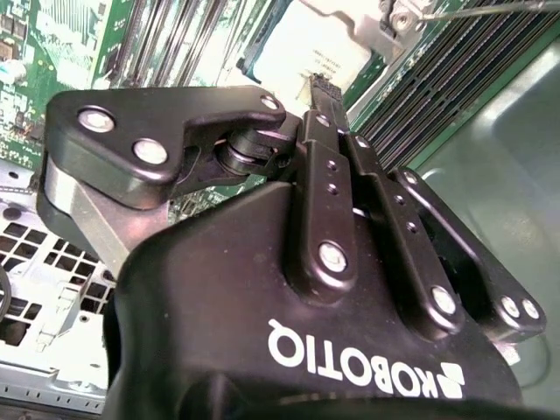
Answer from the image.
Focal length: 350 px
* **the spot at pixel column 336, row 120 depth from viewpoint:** 12 cm
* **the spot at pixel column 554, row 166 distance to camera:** 14 cm
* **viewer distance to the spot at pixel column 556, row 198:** 13 cm
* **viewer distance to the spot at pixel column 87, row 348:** 19 cm
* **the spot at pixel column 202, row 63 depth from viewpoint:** 16 cm
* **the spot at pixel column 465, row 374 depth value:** 6 cm
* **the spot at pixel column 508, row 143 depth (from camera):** 16 cm
